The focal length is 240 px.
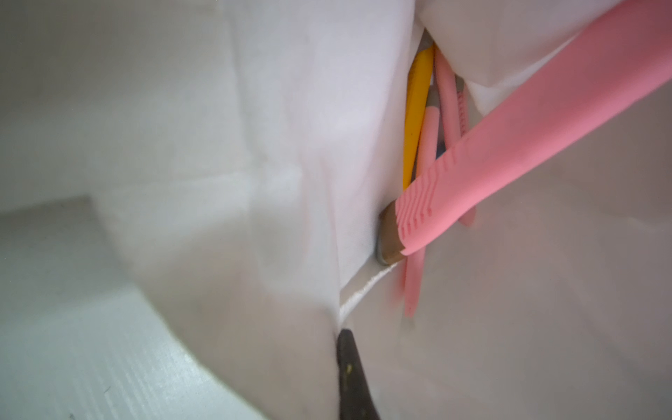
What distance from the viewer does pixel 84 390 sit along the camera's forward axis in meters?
0.123

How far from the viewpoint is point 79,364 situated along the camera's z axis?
0.121 metres

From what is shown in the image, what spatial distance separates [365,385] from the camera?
0.065m

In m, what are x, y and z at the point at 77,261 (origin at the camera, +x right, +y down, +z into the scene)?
(-0.129, 0.025, 0.117)

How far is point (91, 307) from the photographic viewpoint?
0.121m

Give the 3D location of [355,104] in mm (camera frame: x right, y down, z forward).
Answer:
(7, -33, 79)

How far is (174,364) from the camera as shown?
14.0 cm

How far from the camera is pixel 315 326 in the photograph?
10.3cm

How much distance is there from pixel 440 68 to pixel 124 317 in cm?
23.2

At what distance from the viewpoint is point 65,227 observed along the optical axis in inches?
4.42

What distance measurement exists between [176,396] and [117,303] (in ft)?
0.212

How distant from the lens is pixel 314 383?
0.067 metres

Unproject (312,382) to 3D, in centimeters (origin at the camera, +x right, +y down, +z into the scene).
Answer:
(-0.7, 4.8, 6.9)

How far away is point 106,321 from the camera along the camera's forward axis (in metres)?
0.124
